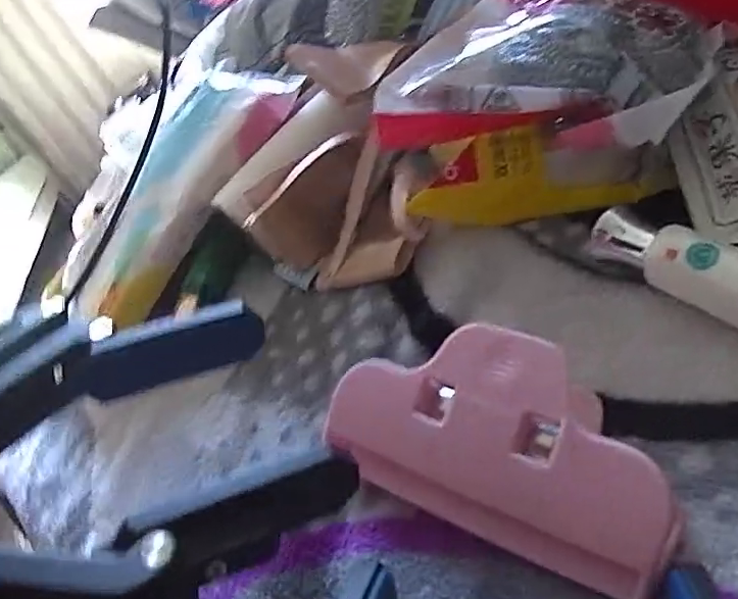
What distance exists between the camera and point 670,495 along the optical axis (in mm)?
103

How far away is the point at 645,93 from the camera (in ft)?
0.508

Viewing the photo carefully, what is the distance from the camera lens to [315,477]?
0.421 feet

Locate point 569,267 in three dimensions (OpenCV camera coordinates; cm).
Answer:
(5.8, -1.0, 17.7)

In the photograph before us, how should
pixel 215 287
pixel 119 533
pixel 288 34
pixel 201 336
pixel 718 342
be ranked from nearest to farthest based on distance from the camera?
pixel 119 533
pixel 718 342
pixel 201 336
pixel 215 287
pixel 288 34

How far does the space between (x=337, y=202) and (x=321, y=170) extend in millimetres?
15

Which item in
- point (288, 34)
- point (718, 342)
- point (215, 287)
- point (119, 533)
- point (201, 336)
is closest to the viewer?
point (119, 533)

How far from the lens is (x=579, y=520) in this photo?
10.9 centimetres

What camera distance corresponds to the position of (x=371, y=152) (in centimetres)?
23.7

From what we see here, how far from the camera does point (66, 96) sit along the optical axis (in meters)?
2.446

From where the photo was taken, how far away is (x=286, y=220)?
0.759 ft

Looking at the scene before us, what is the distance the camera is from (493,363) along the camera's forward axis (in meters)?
0.134

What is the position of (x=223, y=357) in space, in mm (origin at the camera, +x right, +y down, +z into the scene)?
(-44, 16, 183)

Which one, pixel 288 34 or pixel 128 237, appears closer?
pixel 128 237

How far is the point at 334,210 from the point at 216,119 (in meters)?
0.082

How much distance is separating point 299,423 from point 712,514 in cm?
12.6

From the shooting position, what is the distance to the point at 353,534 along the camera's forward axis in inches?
6.12

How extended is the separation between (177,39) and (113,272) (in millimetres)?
1753

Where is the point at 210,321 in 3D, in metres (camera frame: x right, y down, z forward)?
(-0.046, 0.005, 0.177)

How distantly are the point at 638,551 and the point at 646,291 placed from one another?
0.079 meters

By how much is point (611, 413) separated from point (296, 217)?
0.139 metres

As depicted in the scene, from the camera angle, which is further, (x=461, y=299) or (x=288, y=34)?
(x=288, y=34)
